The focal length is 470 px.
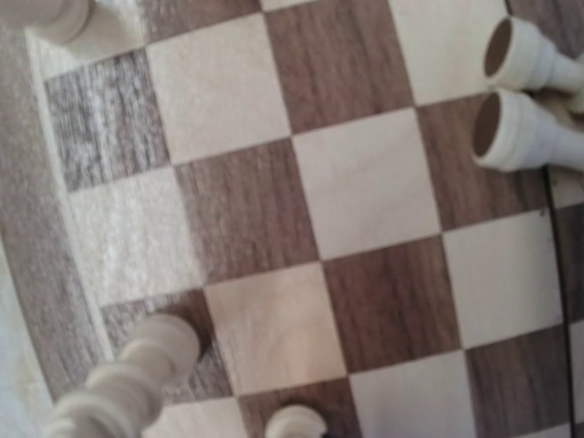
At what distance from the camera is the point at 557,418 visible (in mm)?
112

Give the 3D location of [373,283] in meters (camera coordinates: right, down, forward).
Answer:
(0.021, 0.015, 0.111)

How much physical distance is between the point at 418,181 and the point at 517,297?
3.9cm

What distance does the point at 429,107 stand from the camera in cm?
10.5

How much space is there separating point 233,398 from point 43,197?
0.073 metres

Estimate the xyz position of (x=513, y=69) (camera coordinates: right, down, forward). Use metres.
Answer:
(0.047, -0.031, 0.090)

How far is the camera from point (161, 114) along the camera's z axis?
0.110 m

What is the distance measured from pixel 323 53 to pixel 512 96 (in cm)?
4.4

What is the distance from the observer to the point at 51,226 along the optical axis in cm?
11.5

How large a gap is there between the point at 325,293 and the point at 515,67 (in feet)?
0.220

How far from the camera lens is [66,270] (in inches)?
4.57

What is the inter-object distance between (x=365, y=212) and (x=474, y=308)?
0.121 ft

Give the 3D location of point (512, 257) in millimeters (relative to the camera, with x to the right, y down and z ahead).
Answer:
(55, 9, 108)

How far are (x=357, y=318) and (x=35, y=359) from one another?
113 millimetres

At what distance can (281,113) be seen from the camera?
0.108 meters

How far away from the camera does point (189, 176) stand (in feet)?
0.364

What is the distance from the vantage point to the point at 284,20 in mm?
105

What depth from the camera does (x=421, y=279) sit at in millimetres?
110
